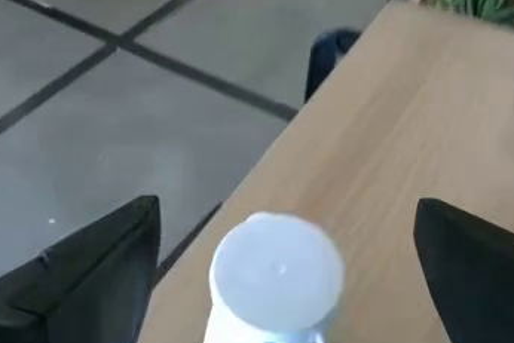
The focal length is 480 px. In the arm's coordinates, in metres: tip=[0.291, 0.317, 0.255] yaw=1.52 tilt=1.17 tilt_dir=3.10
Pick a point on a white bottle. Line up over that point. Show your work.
White bottle: at (271, 306)
Where the gripper would land: (293, 299)
Gap right in the image ≈ -0.006 m
Gap up in the image ≈ -0.001 m
Image right, in the arm's axes = (cos(yaw), sin(yaw)) = (cos(1.52), sin(1.52)) = (0.051, 0.999)
Image up, in the arm's axes = (-sin(yaw), cos(yaw)) = (-0.999, 0.051)
Move = gap right × image right + gap up × image up = -0.006 × (0.051, 0.999) + (-0.001) × (-0.999, 0.051) = (0.001, -0.006) m
Target = tip + move = (0.291, 0.317) + (0.001, -0.006) = (0.292, 0.311) m
Distance to move = √(0.001² + (-0.006)²) = 0.006 m
Lined up before the move (within 0.02 m)? 0.006 < 0.02, so yes
